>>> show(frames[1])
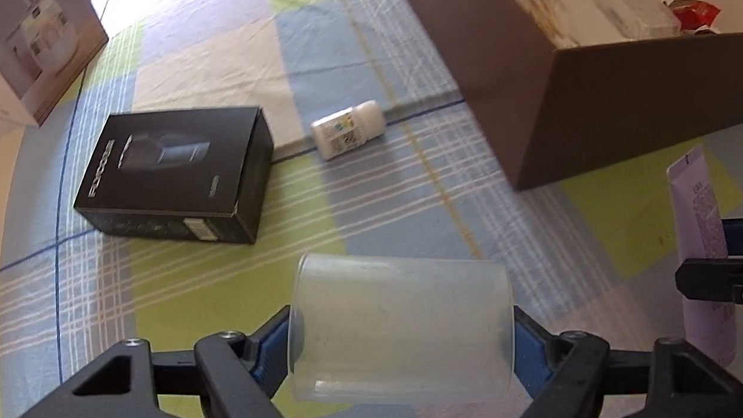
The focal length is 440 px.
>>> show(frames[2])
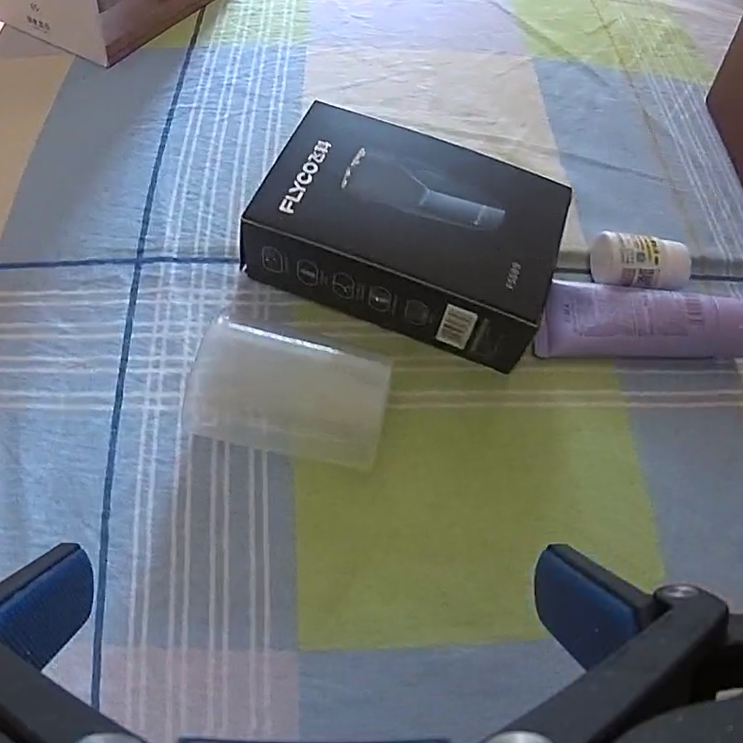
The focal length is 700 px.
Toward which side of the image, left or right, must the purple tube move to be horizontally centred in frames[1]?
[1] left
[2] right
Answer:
[1]
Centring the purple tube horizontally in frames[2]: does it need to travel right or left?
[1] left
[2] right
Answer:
[1]
